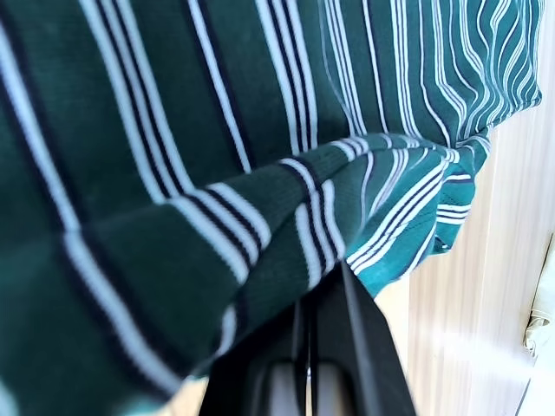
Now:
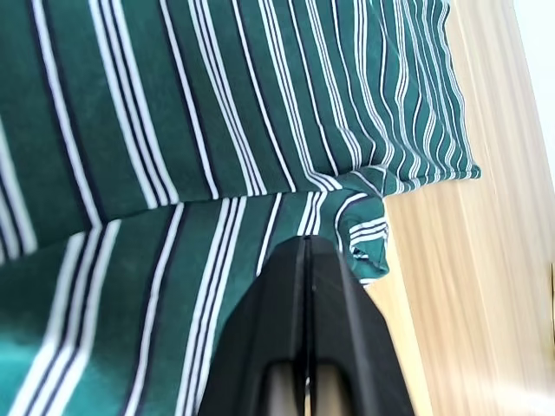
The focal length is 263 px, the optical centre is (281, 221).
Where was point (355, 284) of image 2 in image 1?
on the gripper
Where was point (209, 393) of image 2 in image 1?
on the gripper
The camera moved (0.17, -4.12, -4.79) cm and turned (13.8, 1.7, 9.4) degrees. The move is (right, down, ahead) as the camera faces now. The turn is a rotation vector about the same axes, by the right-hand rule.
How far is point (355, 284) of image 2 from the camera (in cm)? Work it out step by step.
Same point in image 1: it moves with the camera, so can't triangulate
Depth: about 6.8 cm
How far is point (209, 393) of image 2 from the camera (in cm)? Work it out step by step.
Same point in image 1: it moves with the camera, so can't triangulate
Depth: about 5.5 cm
